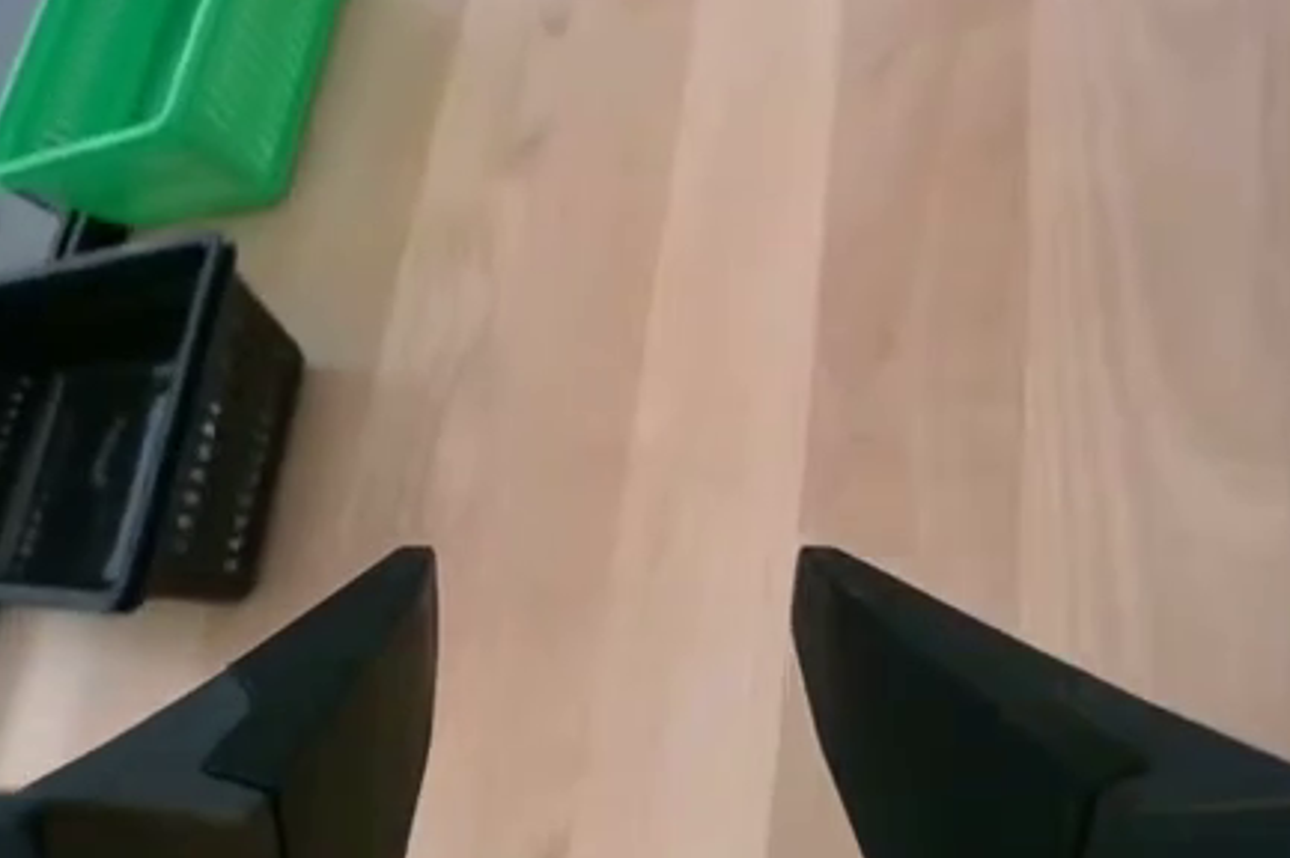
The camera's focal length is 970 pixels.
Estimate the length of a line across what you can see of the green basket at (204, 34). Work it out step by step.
Physical span ≈ 11.9 cm
Edge pixels: (41, 5), (316, 84)
Span in the image = √((316 − 41)² + (84 − 5)²) = 286 px
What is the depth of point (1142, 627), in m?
0.184
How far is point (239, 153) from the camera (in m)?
0.341
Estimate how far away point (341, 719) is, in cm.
7.0
